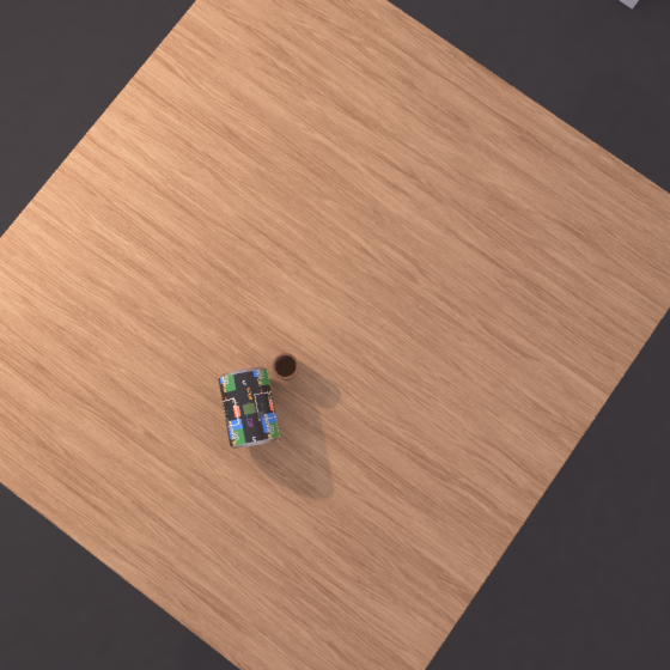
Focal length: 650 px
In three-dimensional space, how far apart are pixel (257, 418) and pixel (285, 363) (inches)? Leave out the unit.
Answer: 4.5
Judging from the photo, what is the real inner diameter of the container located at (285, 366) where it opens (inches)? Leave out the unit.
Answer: 1.3
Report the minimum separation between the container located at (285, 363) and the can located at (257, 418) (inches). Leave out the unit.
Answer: 0.3
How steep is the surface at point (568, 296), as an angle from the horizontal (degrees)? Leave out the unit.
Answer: 0
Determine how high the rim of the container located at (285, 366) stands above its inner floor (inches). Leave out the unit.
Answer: 1.6
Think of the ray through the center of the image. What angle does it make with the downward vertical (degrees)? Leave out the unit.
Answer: 7
